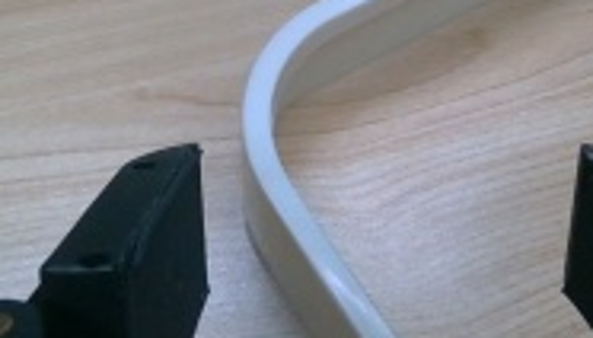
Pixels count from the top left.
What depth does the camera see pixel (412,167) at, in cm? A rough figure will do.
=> 17
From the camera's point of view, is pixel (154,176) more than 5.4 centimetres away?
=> Yep
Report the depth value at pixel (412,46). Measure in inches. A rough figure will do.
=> 8
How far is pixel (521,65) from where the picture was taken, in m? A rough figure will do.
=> 0.19
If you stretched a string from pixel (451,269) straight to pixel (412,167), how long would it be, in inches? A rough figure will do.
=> 1
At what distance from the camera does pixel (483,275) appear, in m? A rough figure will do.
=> 0.16
